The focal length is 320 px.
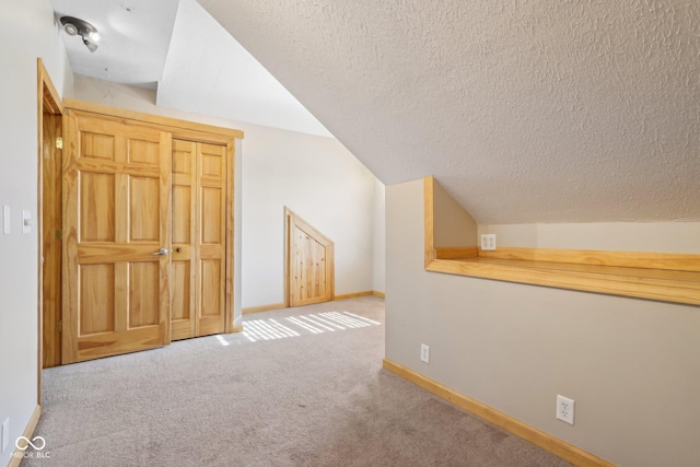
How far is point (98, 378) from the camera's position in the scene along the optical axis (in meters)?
2.36

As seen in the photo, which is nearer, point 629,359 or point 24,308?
point 629,359

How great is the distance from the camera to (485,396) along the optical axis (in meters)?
1.86

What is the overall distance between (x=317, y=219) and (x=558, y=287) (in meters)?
3.89

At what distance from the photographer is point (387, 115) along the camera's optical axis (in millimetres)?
1846

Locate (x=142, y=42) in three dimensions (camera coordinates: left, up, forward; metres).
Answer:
(1.72, 1.59, 2.69)

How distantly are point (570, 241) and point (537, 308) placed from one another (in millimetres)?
597

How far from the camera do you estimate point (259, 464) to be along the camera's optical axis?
148cm

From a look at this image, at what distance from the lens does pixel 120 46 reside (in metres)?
2.78

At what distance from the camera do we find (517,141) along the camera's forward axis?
5.07 feet

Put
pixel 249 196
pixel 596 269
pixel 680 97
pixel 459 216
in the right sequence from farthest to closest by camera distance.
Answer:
pixel 249 196, pixel 459 216, pixel 596 269, pixel 680 97

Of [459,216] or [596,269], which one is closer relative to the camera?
[596,269]

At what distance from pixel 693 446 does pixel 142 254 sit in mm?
3610

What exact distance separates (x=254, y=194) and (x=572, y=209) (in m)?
3.71

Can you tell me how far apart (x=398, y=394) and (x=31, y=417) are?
2035mm

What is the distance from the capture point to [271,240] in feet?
15.2

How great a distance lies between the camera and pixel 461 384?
6.55 feet

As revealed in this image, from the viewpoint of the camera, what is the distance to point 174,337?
10.4 feet

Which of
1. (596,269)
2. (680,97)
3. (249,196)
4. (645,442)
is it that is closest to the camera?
(680,97)

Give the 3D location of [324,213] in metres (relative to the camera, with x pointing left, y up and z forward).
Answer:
(0.41, 0.31, 5.17)

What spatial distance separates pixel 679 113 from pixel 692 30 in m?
0.29

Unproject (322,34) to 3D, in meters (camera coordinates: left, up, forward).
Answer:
(0.14, 0.98, 1.60)

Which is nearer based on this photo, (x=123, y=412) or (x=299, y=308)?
(x=123, y=412)
